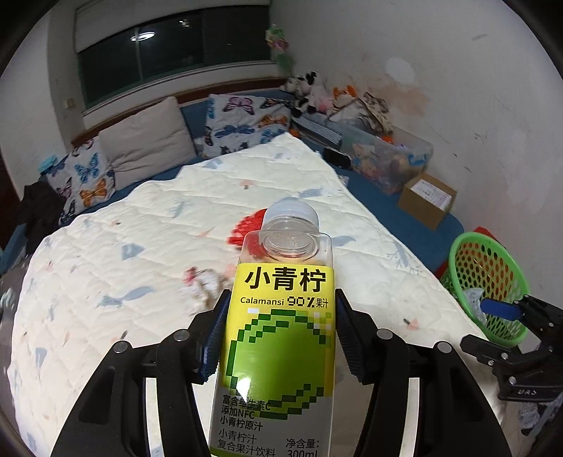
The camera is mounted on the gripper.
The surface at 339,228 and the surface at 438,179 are 36 in apart.
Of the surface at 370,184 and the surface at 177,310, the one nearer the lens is the surface at 177,310.
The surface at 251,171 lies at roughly 17 in from the camera.
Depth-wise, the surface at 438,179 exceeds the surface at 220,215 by 19 in.
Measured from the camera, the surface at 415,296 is 9 in away.
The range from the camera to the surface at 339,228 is 12 in.
